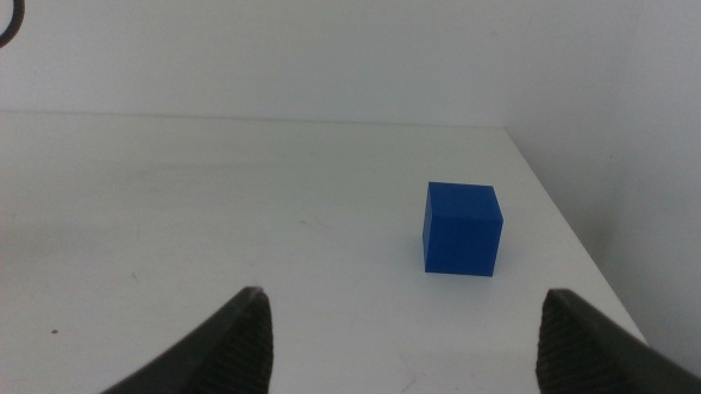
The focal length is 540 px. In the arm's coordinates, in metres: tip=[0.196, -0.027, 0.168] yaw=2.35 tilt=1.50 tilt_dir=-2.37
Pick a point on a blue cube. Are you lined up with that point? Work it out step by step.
Blue cube: pixel (461, 227)
Going straight down, the gripper lands: below the picture
Offset right in the picture ≈ 0.055 m
Offset up in the picture ≈ 0.231 m
Picture right, in the arm's axes = (cos(yaw), sin(yaw)) = (cos(2.35), sin(2.35)) = (-0.703, 0.711)
Picture up, in the arm's axes = (-sin(yaw), cos(yaw)) = (-0.711, -0.703)
Move = offset right * picture right + offset up * picture up = 0.055 * (-0.703, 0.711) + 0.231 * (-0.711, -0.703) = (-0.203, -0.123) m
New position = tip + move = (0.196, -0.027) + (-0.203, -0.123) = (-0.007, -0.150) m
Distance to move = sqrt((-0.203)^2 + (-0.123)^2) = 0.237 m
Lined up (within 0.02 m)? 0.237 >= 0.02, so no
